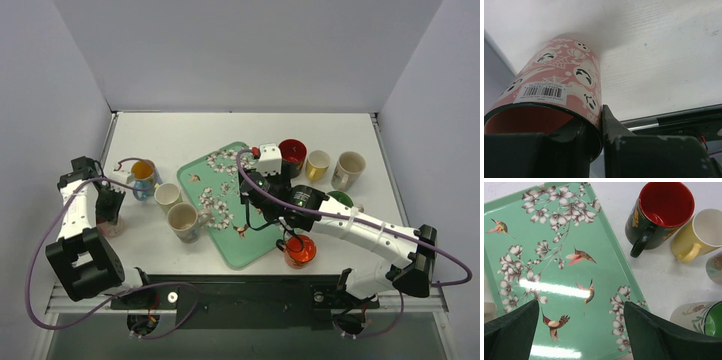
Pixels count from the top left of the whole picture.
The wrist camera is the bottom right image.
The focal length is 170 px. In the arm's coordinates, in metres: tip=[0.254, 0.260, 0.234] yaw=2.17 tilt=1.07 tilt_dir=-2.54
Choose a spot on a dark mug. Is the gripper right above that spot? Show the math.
Dark mug: pixel (660, 214)
Where the gripper would land: (583, 312)
Error right in the picture ≈ 0.180 m
Error up in the picture ≈ 0.227 m
Picture right, in the arm's axes = (cos(yaw), sin(yaw)) = (cos(2.17), sin(2.17)) = (-0.564, 0.826)
Picture up, in the arm's axes = (-sin(yaw), cos(yaw)) = (-0.826, -0.564)
Move = error right * picture right + error up * picture up = 0.180 * (-0.564, 0.826) + 0.227 * (-0.826, -0.564) = (-0.289, 0.021) m
Goal = tip + move = (0.254, 0.260) + (-0.289, 0.021) = (-0.035, 0.281) m
Distance to move = sqrt((-0.289)^2 + 0.021^2) = 0.290 m
Lined up (within 0.02 m)? 0.290 >= 0.02, so no
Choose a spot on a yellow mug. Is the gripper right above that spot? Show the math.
Yellow mug: pixel (700, 235)
Where the gripper would land: (583, 312)
Error right in the picture ≈ 0.238 m
Error up in the picture ≈ 0.153 m
Picture right, in the arm's axes = (cos(yaw), sin(yaw)) = (cos(2.17), sin(2.17)) = (-0.564, 0.826)
Picture up, in the arm's axes = (-sin(yaw), cos(yaw)) = (-0.826, -0.564)
Move = error right * picture right + error up * picture up = 0.238 * (-0.564, 0.826) + 0.153 * (-0.826, -0.564) = (-0.261, 0.110) m
Goal = tip + move = (0.254, 0.260) + (-0.261, 0.110) = (-0.007, 0.370) m
Distance to move = sqrt((-0.261)^2 + 0.110^2) = 0.283 m
Lined up (within 0.02 m)? 0.283 >= 0.02, so no
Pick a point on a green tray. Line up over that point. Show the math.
Green tray: pixel (602, 322)
Where the gripper would land: (583, 312)
Error right in the picture ≈ 0.042 m
Error up in the picture ≈ -0.022 m
Picture right, in the arm's axes = (cos(yaw), sin(yaw)) = (cos(2.17), sin(2.17)) = (-0.564, 0.826)
Picture up, in the arm's axes = (-sin(yaw), cos(yaw)) = (-0.826, -0.564)
Move = error right * picture right + error up * picture up = 0.042 * (-0.564, 0.826) + (-0.022) * (-0.826, -0.564) = (-0.006, 0.047) m
Goal = tip + move = (0.254, 0.260) + (-0.006, 0.047) = (0.248, 0.307) m
Distance to move = sqrt((-0.006)^2 + 0.047^2) = 0.047 m
Lined up already (within 0.02 m)? 0.047 >= 0.02, so no
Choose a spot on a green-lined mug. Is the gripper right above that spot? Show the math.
Green-lined mug: pixel (711, 320)
Where the gripper would land: (583, 312)
Error right in the picture ≈ 0.284 m
Error up in the picture ≈ -0.016 m
Picture right, in the arm's axes = (cos(yaw), sin(yaw)) = (cos(2.17), sin(2.17)) = (-0.564, 0.826)
Picture up, in the arm's axes = (-sin(yaw), cos(yaw)) = (-0.826, -0.564)
Move = error right * picture right + error up * picture up = 0.284 * (-0.564, 0.826) + (-0.016) * (-0.826, -0.564) = (-0.147, 0.244) m
Goal = tip + move = (0.254, 0.260) + (-0.147, 0.244) = (0.107, 0.504) m
Distance to move = sqrt((-0.147)^2 + 0.244^2) = 0.285 m
Lined up (within 0.02 m)? 0.285 >= 0.02, so no
